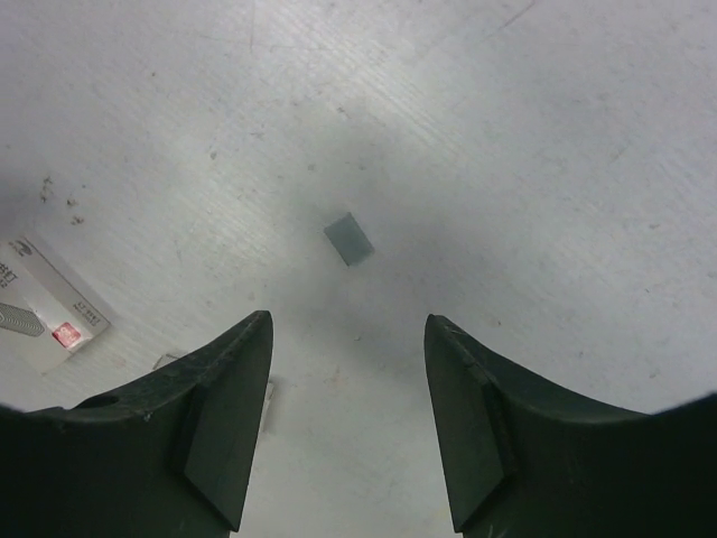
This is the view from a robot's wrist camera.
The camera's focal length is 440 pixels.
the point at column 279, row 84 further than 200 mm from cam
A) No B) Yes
A

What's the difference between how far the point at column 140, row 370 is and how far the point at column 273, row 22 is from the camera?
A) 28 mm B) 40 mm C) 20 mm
B

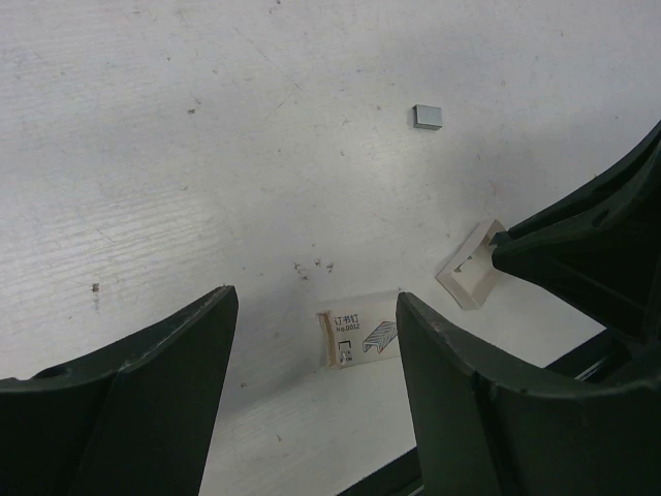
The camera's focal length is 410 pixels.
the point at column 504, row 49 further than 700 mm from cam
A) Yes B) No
B

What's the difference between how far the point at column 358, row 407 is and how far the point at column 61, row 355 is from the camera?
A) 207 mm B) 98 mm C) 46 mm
C

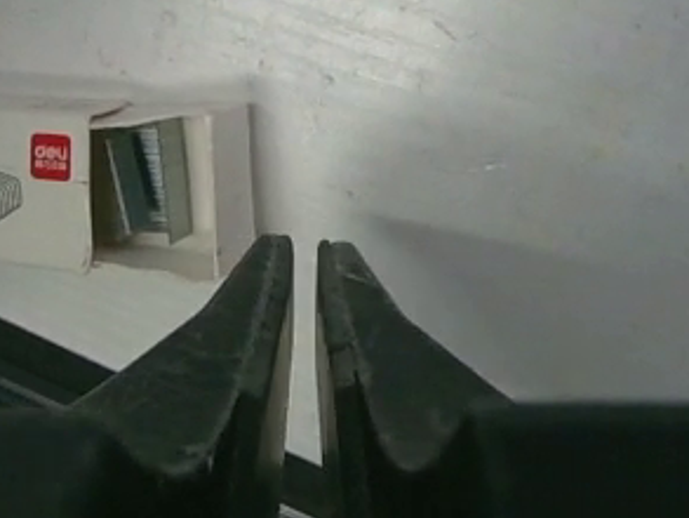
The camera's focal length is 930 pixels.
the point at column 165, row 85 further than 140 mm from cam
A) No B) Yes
B

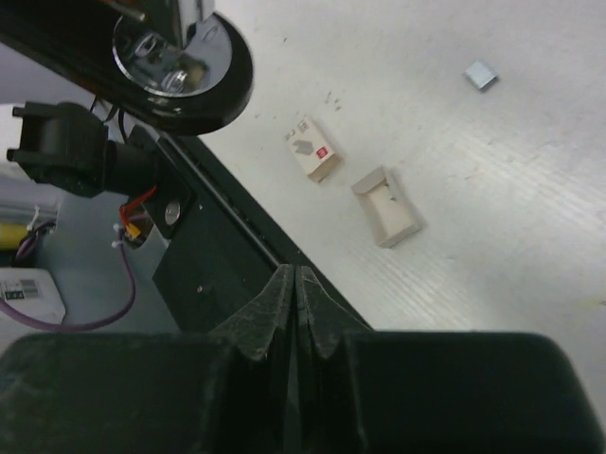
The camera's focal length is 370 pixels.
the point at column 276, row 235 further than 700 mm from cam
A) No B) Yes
A

